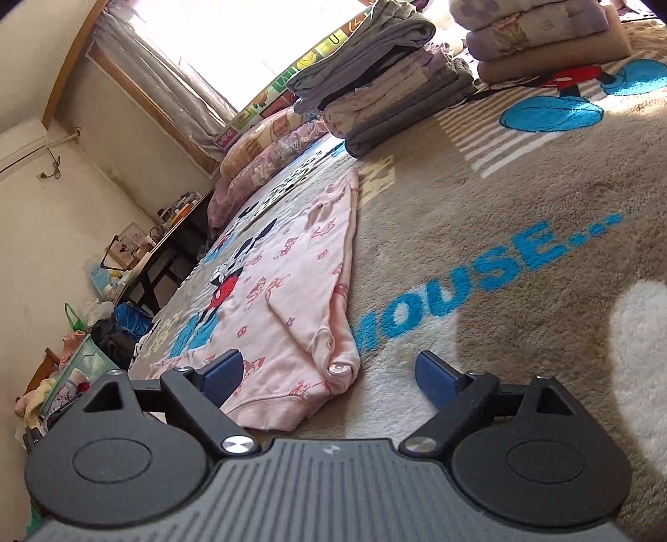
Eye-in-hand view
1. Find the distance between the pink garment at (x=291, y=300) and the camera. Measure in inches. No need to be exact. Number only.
11
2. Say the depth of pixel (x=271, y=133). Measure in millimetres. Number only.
1373
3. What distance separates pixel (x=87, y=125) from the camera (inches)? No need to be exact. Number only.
68
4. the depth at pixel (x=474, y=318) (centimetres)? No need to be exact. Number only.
14
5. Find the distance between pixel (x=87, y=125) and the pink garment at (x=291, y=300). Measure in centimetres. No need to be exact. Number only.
275
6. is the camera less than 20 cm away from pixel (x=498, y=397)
yes
